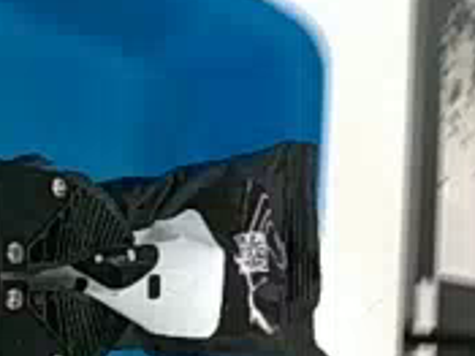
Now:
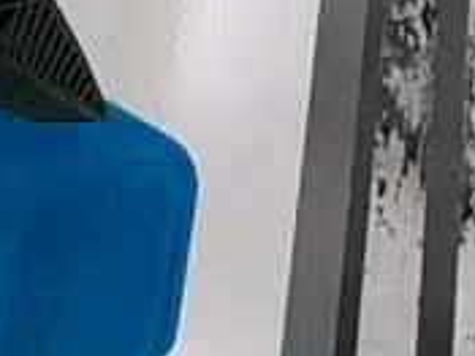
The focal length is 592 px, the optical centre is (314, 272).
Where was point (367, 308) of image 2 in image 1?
[444, 222]
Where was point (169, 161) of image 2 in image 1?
[293, 37]
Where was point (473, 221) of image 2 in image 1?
out of view
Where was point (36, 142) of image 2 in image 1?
[147, 27]
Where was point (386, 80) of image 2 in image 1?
out of view
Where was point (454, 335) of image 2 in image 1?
out of view
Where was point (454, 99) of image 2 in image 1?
out of view
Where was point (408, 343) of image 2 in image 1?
out of view
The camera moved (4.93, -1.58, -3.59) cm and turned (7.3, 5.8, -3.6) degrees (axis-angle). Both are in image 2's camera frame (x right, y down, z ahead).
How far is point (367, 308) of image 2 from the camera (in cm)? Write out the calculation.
In image 1: (444, 222)
Lens distortion: small
Without the rotation = (444, 222) rotated by (-7.3, -5.8, 3.6) degrees = (383, 304)
Parallax in x = 383 − 367 = 16 px
Pixels from centre = 383 − 314 = 69 px
Depth = (focal length × move right − pixels from centre × move ahead) / parallax = (592 × 4.93 − 69 × (-3.59)) / 16 = (2918.56 − (-247.71)) / 16 = 3166.27 / 16 = 197.9 cm
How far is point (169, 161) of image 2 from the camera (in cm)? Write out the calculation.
In image 1: (293, 37)
Lens distortion: small
Without the rotation = (293, 37) rotated by (-7.3, -5.8, 3.6) degrees = (247, 117)
Parallax in x = 247 − 169 = 78 px
Pixels from centre = 247 − 314 = -67 px
Depth = (focal length × move right − pixels from centre × move ahead) / parallax = (592 × 4.93 − (-67) × (-3.59)) / 78 = (2918.56 − 240.53) / 78 = 2678.03 / 78 = 34.3 cm
